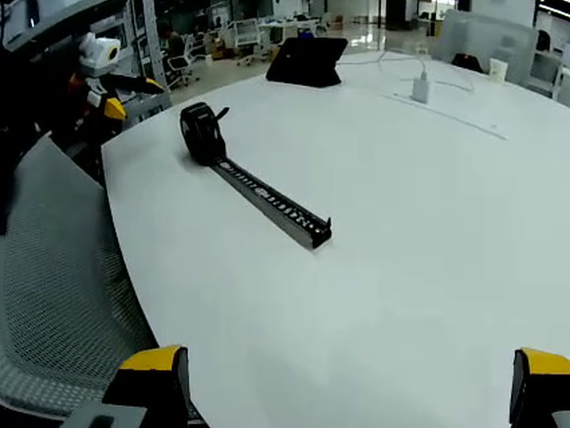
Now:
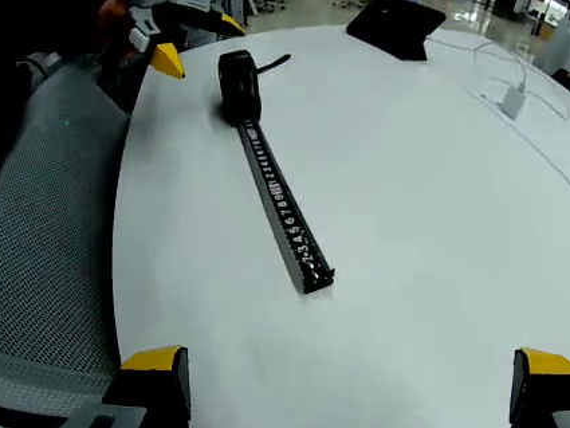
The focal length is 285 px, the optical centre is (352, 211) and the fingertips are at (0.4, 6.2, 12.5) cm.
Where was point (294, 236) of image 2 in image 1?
[290, 214]
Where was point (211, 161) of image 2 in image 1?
[198, 191]
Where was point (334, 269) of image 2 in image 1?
[329, 220]
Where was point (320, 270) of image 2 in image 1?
[319, 226]
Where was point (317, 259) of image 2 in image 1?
[313, 221]
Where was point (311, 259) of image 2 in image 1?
[309, 222]
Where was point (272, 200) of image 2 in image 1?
[263, 199]
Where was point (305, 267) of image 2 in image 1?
[308, 229]
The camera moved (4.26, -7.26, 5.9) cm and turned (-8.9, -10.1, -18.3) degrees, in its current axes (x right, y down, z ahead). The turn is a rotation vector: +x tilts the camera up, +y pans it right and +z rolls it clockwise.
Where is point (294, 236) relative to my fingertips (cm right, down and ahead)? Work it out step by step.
Same point in image 1: (290, 214)
Lens distortion: small
Corrected for the turn = (290, 214) rotated by (8.9, 10.1, 18.3) degrees = (349, 159)
Parallax in y = 159 - 236 = -77 px
Pixels from centre = 159 - 211 = -52 px
Depth = (focal length * move down - pixels from centre * move ahead) / parallax = (285 * (-7.26) - (-52) * 5.9) / (-77) = (-2069.1 - (-306.8)) / (-77) = -1762.3 / (-77) = 22.9 cm
Right of the camera ~ -4.8 cm
Down from the camera ~ 2.1 cm
From the fingertips = (right, down, depth) - fingertips = (-4.8, 2.1, 22.9) - (0.4, 6.2, 12.5) = (-5.2, -4.1, 10.4) cm
Between the fingers? no
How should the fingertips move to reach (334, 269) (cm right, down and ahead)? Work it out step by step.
Same point in image 1: (329, 220)
Lens distortion: small
Corrected for the turn = (329, 220) rotated by (8.9, 10.1, 18.3) degrees = (384, 176)
Parallax in y = 176 - 269 = -93 px
Pixels from centre = 176 - 211 = -35 px
Depth = (focal length * move down - pixels from centre * move ahead) / parallax = (285 * (-7.26) - (-35) * 5.9) / (-93) = (-2069.1 - (-206.5)) / (-93) = -1862.6 / (-93) = 20.0 cm
Right of the camera = (x - centre x) * depth / focal length = (334 - 352) * 20.0 / 285 = -1.3 cm
Down from the camera = (y - centre y) * depth / focal length = (269 - 211) * 20.0 / 285 = 4.1 cm
From the fingertips = (right, down, depth) - fingertips = (-1.3, 4.1, 20.0) - (0.4, 6.2, 12.5) = (-1.7, -2.1, 7.5) cm
Between the fingers? no
